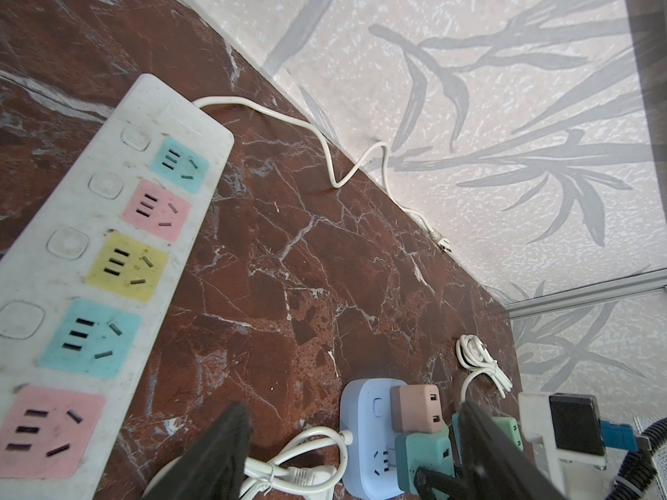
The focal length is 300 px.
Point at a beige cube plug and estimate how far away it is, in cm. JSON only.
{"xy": [415, 402], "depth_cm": 29.8}
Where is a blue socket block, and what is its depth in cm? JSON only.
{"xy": [96, 330], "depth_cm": 16.6}
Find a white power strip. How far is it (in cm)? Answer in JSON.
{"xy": [11, 348], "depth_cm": 14.2}
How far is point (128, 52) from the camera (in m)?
0.261
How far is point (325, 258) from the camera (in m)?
0.360
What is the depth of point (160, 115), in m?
0.231
